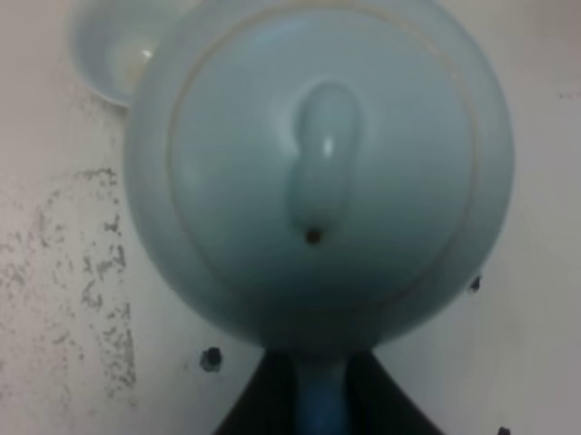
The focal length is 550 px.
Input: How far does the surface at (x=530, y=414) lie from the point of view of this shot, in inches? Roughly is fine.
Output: Its depth is about 12 inches.
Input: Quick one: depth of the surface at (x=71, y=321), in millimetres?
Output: Somewhere near 242 millimetres.
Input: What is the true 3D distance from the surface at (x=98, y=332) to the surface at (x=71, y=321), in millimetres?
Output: It's about 12 millimetres.
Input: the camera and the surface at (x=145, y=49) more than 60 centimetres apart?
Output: no
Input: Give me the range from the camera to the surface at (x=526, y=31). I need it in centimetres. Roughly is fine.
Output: Roughly 33 centimetres.
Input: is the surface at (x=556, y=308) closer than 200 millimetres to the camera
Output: no
